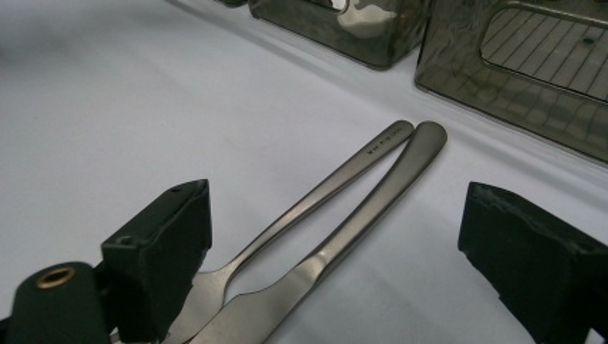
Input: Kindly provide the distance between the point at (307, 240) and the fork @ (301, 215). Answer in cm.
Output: Straight line: 1.3cm.
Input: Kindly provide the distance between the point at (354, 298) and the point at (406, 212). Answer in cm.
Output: Straight line: 4.8cm.
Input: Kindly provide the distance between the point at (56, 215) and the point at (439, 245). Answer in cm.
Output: Straight line: 18.3cm.
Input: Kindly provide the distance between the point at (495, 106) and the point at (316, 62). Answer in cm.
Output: Straight line: 12.2cm.
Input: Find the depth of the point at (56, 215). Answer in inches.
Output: The camera is 6.1in from the point at (56, 215).
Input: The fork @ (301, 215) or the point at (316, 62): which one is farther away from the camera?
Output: The point at (316, 62) is farther.
